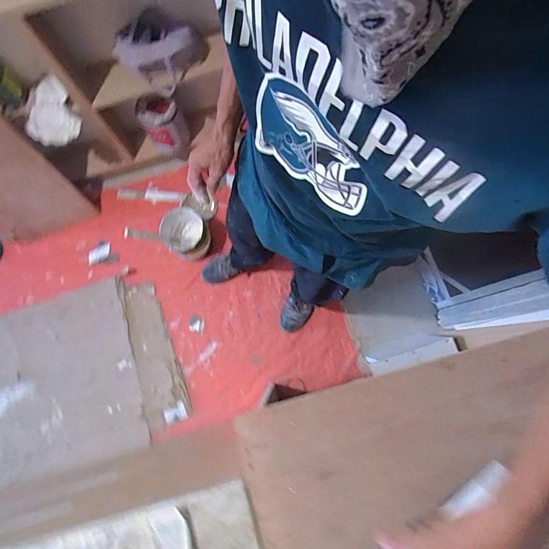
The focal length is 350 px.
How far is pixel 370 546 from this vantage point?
1.418 ft

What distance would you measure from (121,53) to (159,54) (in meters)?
0.116

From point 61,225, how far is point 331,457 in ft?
5.224

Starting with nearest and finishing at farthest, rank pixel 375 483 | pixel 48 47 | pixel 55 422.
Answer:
pixel 375 483 < pixel 48 47 < pixel 55 422

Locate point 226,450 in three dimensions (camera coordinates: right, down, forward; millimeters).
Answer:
(-169, 616, 1197)

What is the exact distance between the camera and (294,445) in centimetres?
48.8

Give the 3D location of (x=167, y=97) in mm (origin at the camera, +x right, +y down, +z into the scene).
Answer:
(-393, -649, 1270)

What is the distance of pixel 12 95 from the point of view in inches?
45.10

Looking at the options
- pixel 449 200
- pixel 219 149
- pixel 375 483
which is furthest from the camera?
pixel 219 149

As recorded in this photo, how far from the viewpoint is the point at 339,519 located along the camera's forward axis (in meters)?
0.465

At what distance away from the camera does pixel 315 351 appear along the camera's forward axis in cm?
138.8

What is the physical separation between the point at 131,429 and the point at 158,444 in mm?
163

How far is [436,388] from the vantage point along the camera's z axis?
1.649 ft

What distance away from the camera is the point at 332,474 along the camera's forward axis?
1.578 ft

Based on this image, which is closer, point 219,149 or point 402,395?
point 402,395

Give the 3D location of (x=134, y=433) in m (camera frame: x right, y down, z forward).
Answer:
(-0.562, 0.634, 1.360)

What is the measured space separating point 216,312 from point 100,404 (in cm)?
56.7

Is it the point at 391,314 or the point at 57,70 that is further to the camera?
the point at 391,314

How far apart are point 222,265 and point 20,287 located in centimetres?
97.3

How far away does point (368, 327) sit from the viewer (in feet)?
4.574

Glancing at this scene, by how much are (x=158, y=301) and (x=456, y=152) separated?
139.5 cm

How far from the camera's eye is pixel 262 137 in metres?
0.415

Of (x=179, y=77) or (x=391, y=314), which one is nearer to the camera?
(x=179, y=77)
